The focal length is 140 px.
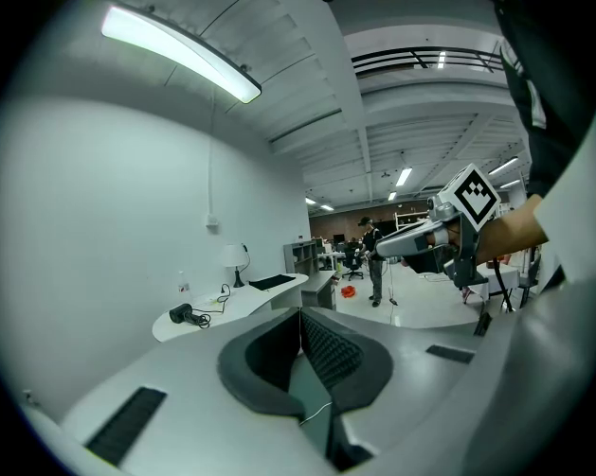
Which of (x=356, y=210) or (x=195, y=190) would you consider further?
(x=356, y=210)

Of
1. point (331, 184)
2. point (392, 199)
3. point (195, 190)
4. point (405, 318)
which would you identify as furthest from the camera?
point (392, 199)

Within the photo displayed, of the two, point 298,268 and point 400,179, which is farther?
point 400,179

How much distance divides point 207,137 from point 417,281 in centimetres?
448.4

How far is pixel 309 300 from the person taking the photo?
174.6 cm

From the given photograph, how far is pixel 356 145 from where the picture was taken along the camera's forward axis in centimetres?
217.7

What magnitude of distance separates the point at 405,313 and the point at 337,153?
9.966 ft

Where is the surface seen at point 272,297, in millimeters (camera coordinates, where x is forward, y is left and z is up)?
(859, 163, -380)

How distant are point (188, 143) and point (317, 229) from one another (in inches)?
178.33

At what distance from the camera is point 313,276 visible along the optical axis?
229.4 cm

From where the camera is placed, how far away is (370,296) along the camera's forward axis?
2.499 meters

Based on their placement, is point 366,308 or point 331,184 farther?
point 331,184

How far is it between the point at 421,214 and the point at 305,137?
4.940 metres

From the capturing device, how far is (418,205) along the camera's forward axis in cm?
427.5

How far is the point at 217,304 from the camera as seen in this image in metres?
0.761

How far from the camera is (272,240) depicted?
1751mm

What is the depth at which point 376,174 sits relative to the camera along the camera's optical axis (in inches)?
127.17

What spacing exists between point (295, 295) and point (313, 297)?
664mm

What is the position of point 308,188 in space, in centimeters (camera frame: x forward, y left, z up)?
(405.2, -30.4, 144.6)

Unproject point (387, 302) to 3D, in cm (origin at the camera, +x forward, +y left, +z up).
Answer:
(223.2, -163.3, -117.9)

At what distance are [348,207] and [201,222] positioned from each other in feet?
15.384

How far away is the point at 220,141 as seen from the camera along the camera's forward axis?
3.821 ft

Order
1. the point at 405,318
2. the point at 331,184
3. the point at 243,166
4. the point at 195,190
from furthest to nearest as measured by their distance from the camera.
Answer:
the point at 331,184 > the point at 405,318 > the point at 243,166 > the point at 195,190
